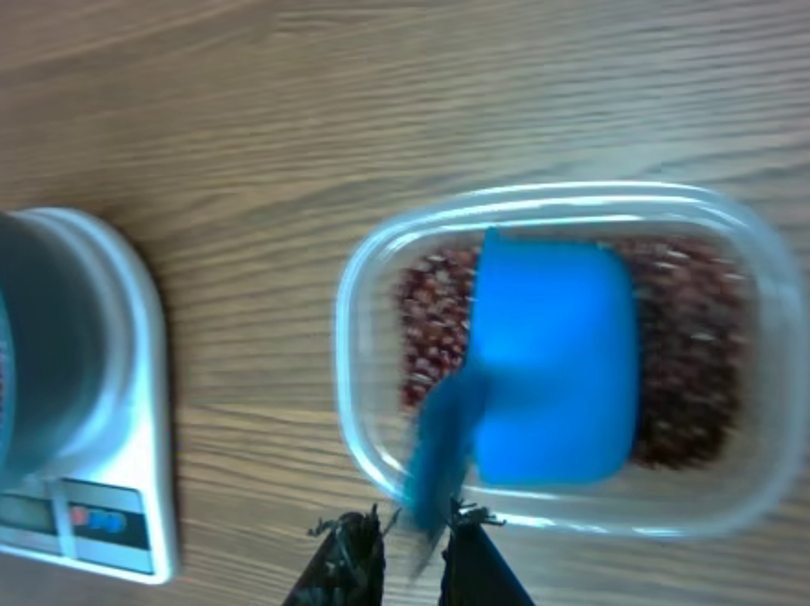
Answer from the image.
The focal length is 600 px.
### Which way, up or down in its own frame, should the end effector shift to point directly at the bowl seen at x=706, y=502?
For pointing at the bowl seen at x=706, y=502, the required vertical shift in the tool frame is down.

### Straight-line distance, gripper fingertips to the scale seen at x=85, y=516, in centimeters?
Something like 34.4 centimeters.

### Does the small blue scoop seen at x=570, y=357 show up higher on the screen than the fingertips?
Yes.

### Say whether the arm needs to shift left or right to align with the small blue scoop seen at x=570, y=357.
I'd say right.

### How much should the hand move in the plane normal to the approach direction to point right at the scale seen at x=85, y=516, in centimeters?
It's 20.6 centimeters to the left and 18.3 centimeters down.

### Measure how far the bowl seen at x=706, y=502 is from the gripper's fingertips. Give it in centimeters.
About 14.1 centimeters from the bowl seen at x=706, y=502.

